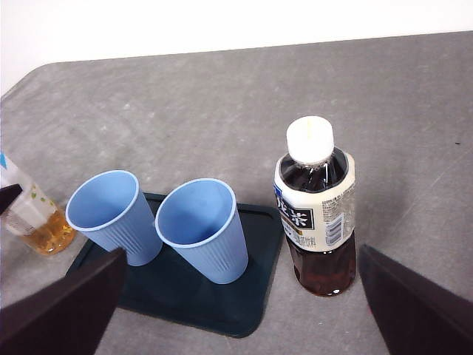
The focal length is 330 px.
fingertips → the dark tea bottle at 314,177: 12.2 cm
TCP delta to the tray at 165,288: 9.2 cm to the left, 19.6 cm down and 21.8 cm forward
the blue cup at 109,208 forward offset from the jaw tips along the gripper's axis: 26.7 cm
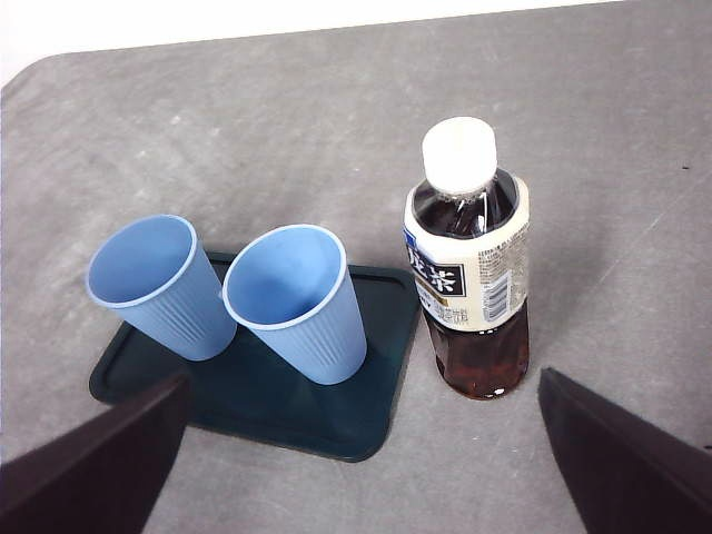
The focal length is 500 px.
fingertips → the dark tray at 250,395: 29.3 cm
TCP delta to the dark tea bottle at 468,211: 4.6 cm to the right, 1.4 cm up and 11.3 cm forward
the blue cup at 151,275 forward offset from the jaw tips along the gripper's axis: 27.1 cm
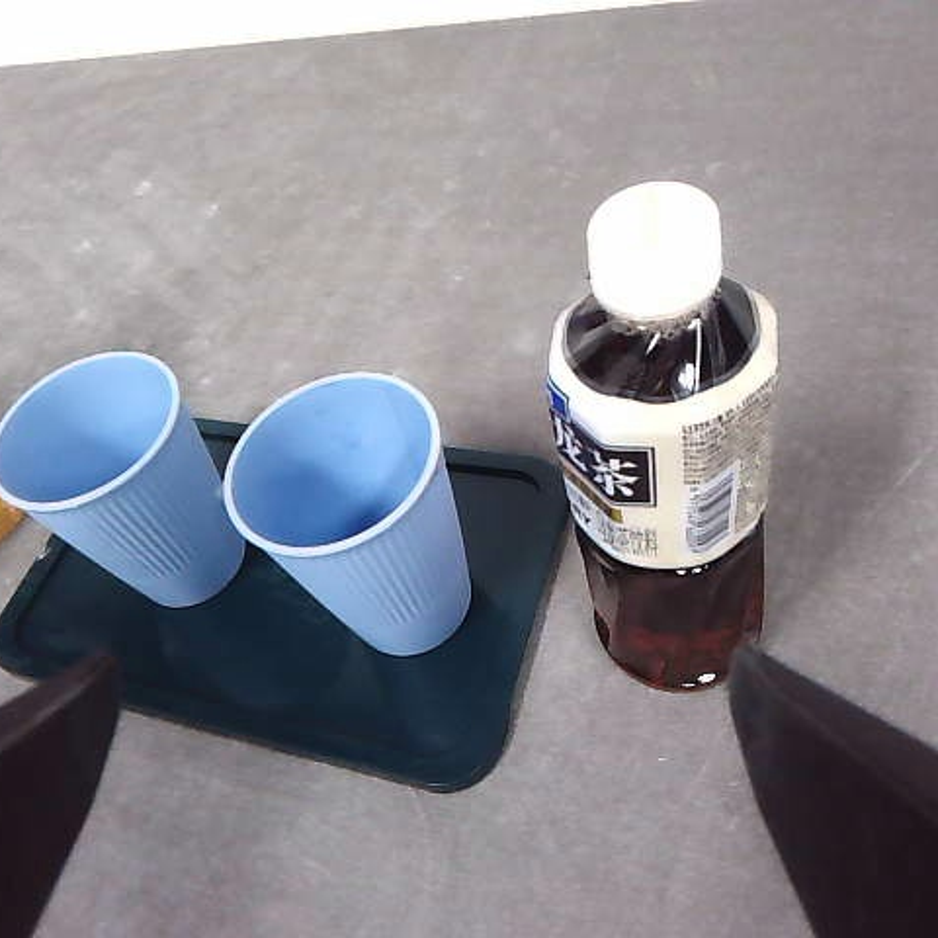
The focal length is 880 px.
fingertips → the blue cup at 98,450: 32.6 cm
TCP delta to the dark tea bottle at 663,362: 5.9 cm to the right, 1.7 cm up and 10.9 cm forward
the dark tray at 258,665 forward offset from the jaw tips along the gripper's axis: 23.5 cm
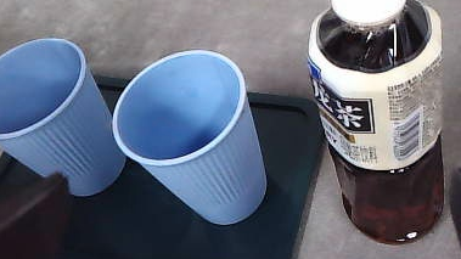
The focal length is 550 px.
fingertips → the blue cup at 37,103: 33.5 cm
TCP delta to the dark tray at 131,234: 9.2 cm to the left, 19.0 cm down and 21.8 cm forward
the dark tea bottle at 375,45 forward offset from the jaw tips along the gripper's axis: 11.2 cm
